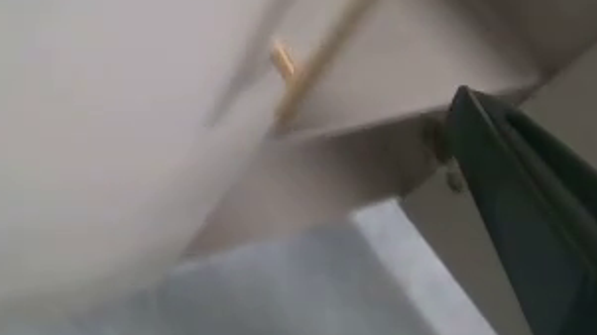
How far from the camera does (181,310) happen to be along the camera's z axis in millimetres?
866

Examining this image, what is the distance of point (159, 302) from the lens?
33.79 inches

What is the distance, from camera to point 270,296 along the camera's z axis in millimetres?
925

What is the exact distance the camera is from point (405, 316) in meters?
0.993
